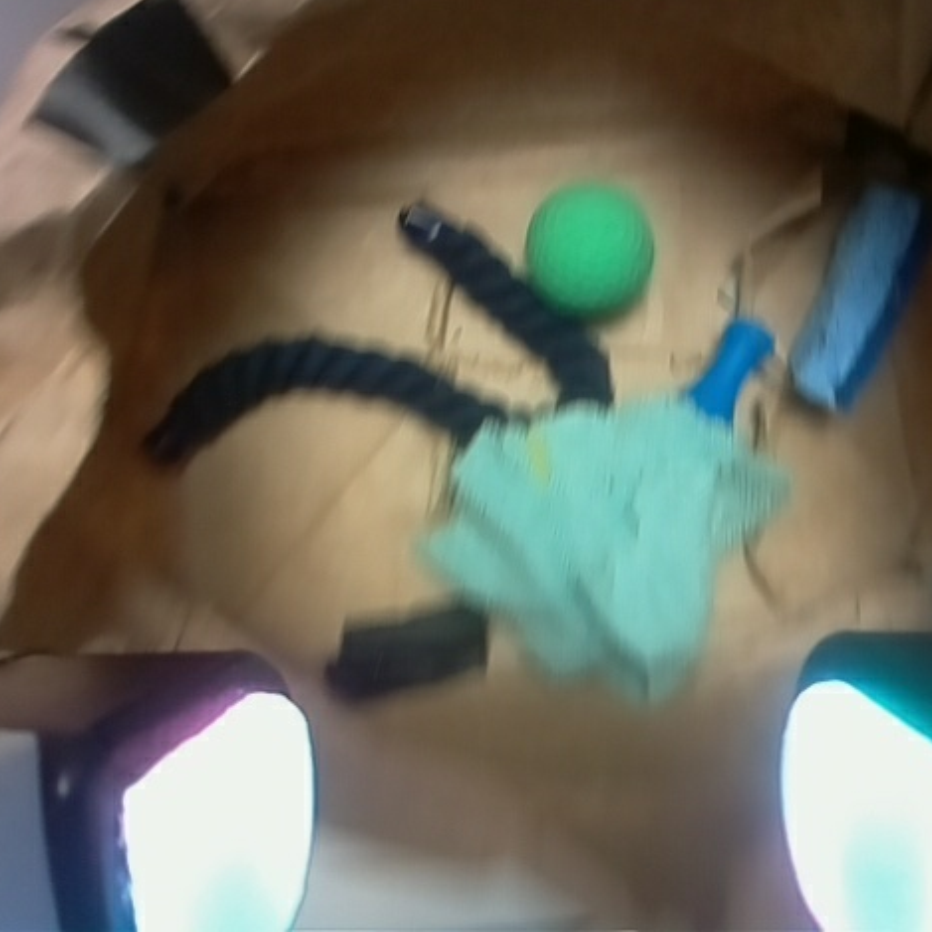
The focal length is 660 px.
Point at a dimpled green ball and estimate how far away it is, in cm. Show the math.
Pixel: (591, 247)
Opposite edges: (590, 183), (590, 320)
Size in pixels = 320 - 183 = 137 px
Real size ~ 4.5 cm
Distance = focal length * real size / size in pixels = 660 * 4.5 / 137 = 21.7 cm
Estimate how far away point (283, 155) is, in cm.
23.6
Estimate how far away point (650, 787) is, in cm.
21.9
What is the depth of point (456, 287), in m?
0.23
